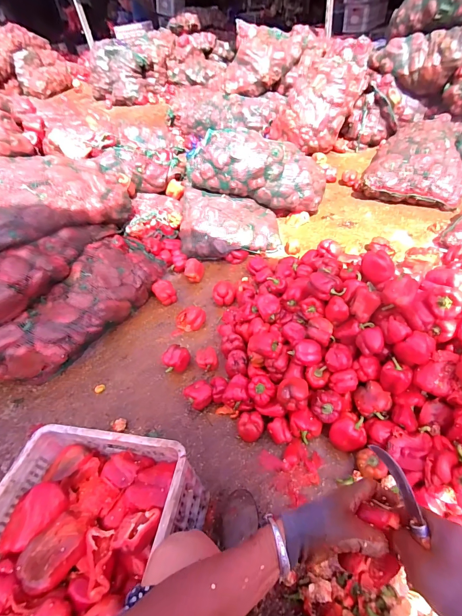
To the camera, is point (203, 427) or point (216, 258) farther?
point (216, 258)

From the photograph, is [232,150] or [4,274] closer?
[4,274]

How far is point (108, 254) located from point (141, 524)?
1.072m

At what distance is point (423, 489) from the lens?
2.389ft

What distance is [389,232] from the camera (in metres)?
1.690

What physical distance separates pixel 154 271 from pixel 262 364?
2.356ft

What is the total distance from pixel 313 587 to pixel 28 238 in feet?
4.664

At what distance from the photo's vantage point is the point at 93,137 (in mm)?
1859

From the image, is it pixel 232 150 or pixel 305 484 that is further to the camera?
pixel 232 150

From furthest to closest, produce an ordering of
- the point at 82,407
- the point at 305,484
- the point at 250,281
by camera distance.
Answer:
1. the point at 250,281
2. the point at 82,407
3. the point at 305,484

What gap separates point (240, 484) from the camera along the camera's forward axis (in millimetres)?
861

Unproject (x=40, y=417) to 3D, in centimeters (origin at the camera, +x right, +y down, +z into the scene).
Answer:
(-64.5, 38.1, 112.4)

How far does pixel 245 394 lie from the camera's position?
0.958m

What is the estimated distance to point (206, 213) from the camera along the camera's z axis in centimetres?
165.9

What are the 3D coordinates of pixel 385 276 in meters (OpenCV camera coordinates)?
(0.472, -0.091, 0.950)

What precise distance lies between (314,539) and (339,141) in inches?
108.40

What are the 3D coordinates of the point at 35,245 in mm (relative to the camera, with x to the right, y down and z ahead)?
(-737, -232, 1307)

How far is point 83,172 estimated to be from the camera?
1481 mm

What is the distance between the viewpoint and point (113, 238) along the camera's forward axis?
149.2 centimetres

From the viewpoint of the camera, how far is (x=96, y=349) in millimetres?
1327

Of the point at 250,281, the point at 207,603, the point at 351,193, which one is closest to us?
the point at 207,603

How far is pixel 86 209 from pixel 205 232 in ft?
1.690

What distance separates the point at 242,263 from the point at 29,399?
3.471 ft
